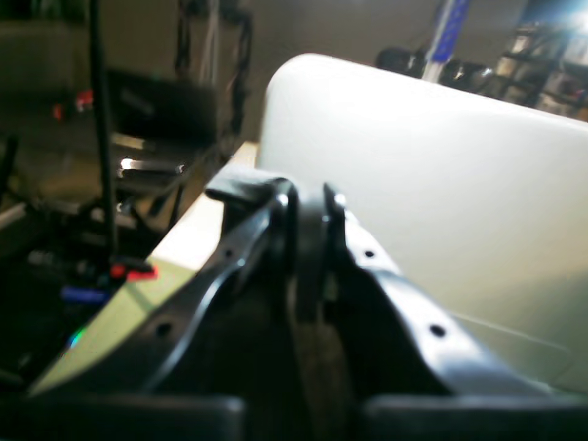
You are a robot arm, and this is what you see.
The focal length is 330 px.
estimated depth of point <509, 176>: 44.7 cm.
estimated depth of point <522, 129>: 41.5 cm.
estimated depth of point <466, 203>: 47.5 cm.
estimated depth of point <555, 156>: 42.6 cm.
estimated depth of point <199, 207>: 91.4 cm.
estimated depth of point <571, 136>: 41.0 cm.
